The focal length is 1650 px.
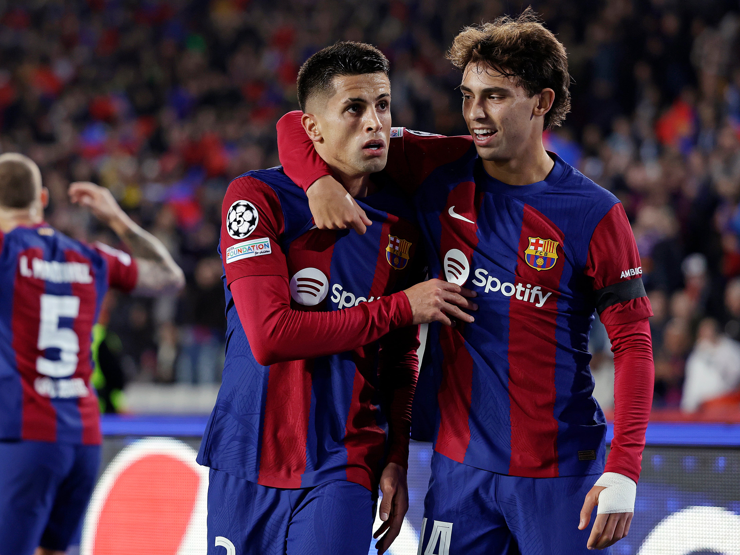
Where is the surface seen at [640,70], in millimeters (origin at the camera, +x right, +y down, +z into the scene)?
(3459, -2649, 21046)

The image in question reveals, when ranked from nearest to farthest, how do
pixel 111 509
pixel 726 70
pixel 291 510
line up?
pixel 291 510, pixel 111 509, pixel 726 70

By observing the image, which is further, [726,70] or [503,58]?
[726,70]

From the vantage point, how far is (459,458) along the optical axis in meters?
5.42

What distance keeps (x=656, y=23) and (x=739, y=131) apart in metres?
4.04

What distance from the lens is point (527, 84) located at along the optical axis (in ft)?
18.4

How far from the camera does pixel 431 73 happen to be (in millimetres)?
25773

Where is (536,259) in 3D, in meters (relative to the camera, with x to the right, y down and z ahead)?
(0.55, -0.06, 5.45)

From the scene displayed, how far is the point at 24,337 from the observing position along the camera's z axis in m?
8.24

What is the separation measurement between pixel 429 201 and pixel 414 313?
2.30ft

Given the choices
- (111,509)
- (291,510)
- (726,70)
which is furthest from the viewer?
(726,70)

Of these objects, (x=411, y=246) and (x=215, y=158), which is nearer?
(x=411, y=246)

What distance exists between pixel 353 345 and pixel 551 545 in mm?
894

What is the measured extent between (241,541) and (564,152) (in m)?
15.1

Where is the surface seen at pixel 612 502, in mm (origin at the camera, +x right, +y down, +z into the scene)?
(714, 663, 4845)

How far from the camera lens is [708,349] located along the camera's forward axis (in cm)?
1531

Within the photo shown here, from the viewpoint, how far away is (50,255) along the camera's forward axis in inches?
333

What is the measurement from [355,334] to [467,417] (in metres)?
0.65

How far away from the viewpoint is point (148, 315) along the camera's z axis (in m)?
20.9

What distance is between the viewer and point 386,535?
549 cm

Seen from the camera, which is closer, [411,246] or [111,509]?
[411,246]

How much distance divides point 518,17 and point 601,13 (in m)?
17.1

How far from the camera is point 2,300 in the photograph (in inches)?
323
